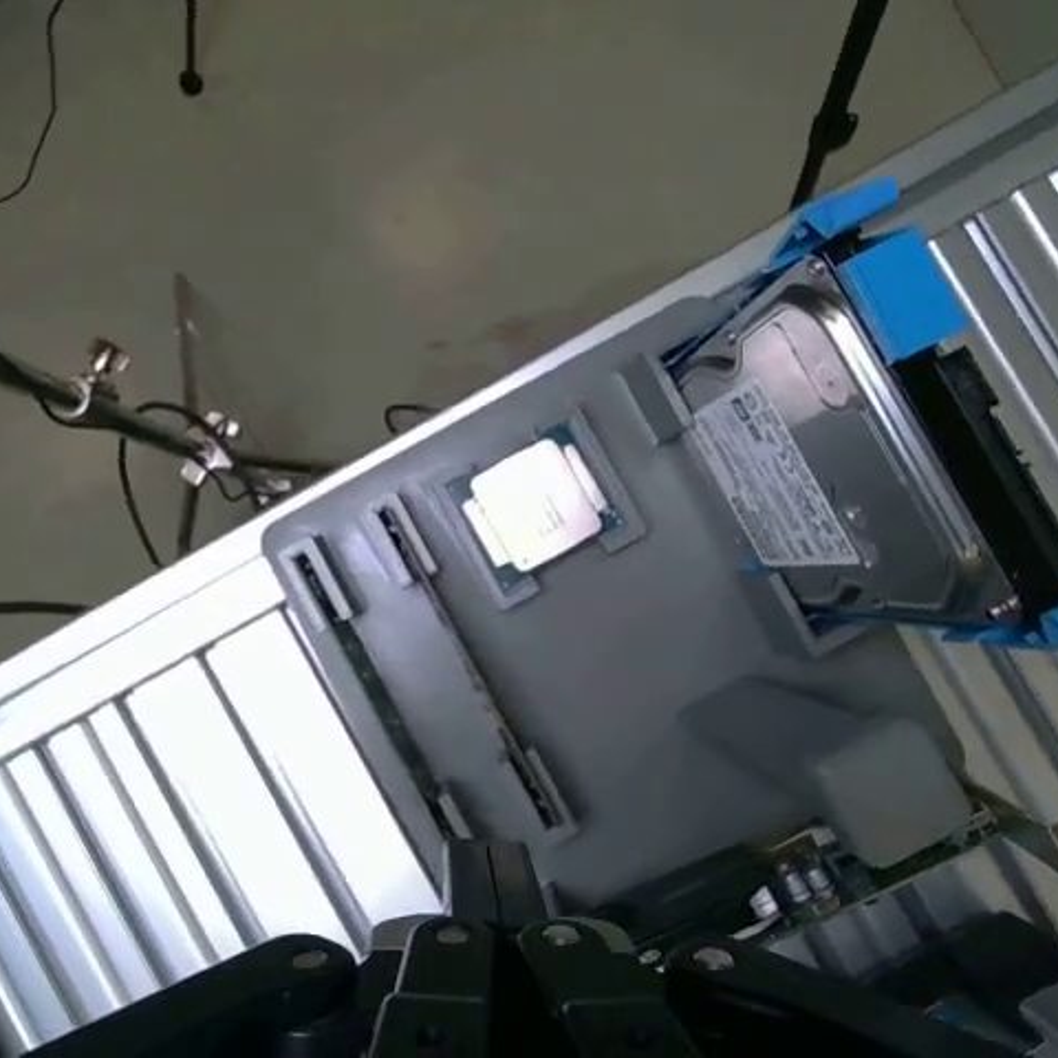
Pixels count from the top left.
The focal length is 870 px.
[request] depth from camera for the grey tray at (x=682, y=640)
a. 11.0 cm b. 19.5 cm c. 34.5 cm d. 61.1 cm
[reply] c
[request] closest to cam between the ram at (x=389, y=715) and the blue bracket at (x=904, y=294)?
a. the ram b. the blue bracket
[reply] b
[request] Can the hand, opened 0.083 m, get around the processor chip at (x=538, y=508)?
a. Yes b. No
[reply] a
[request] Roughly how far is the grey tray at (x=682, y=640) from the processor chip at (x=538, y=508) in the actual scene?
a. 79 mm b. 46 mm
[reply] a
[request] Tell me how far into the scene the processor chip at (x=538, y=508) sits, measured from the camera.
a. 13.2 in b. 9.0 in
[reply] a
